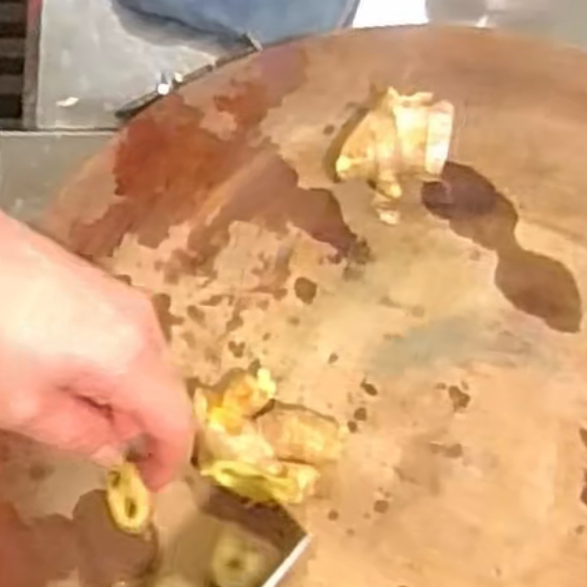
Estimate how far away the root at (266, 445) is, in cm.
43.2
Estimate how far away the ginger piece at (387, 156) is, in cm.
46.0
